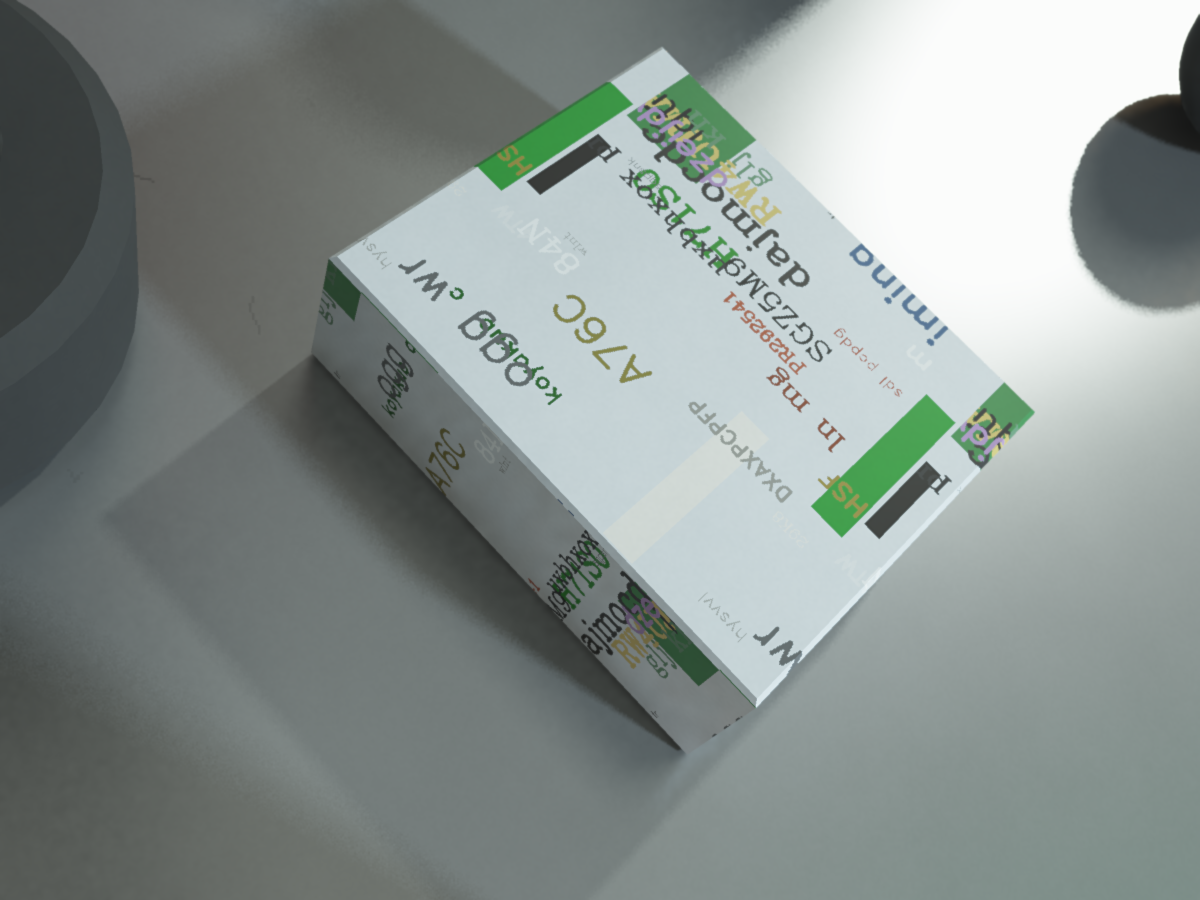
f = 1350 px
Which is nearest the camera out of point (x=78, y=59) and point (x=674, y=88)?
Point (x=78, y=59) is nearer the lens.
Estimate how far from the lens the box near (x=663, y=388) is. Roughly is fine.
Somewhere near 0.20 m.
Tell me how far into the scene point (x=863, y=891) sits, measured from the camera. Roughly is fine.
About 0.21 m.
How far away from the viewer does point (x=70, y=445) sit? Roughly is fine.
0.20 m.
